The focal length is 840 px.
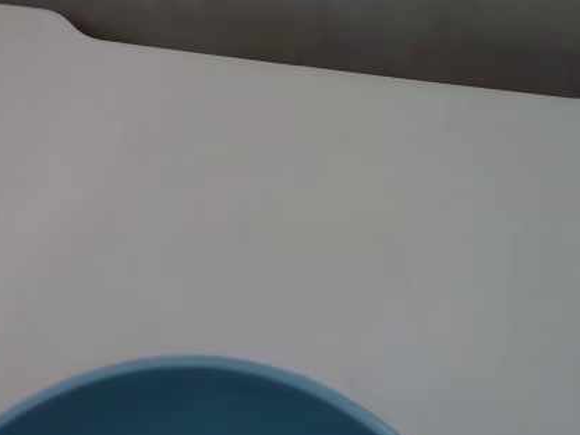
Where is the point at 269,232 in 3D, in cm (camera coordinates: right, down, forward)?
(-1.0, 0.7, 41.6)

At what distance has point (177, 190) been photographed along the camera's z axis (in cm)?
44.4

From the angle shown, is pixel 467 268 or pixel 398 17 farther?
pixel 398 17

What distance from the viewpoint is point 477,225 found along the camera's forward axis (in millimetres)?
403

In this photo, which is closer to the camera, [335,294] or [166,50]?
[335,294]

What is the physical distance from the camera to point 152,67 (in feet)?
1.711

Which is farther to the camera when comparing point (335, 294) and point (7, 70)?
point (7, 70)

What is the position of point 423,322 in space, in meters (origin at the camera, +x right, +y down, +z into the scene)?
(0.059, 0.046, 0.368)

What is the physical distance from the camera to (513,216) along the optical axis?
404 millimetres

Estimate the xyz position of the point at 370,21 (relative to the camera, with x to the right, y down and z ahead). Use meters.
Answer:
(0.048, -0.118, 0.516)

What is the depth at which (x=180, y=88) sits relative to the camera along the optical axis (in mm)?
504

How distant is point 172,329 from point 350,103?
0.173 metres

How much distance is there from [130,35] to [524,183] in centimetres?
29.7

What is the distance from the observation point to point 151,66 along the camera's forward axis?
0.523m

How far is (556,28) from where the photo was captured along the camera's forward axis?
0.484 meters

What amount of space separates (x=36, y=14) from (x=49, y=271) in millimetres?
235

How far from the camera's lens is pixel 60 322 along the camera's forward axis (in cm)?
39.2

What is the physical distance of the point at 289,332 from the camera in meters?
0.373

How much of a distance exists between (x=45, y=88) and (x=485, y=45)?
265mm

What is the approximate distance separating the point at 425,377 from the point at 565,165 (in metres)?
0.144

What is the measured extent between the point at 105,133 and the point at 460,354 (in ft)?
0.795
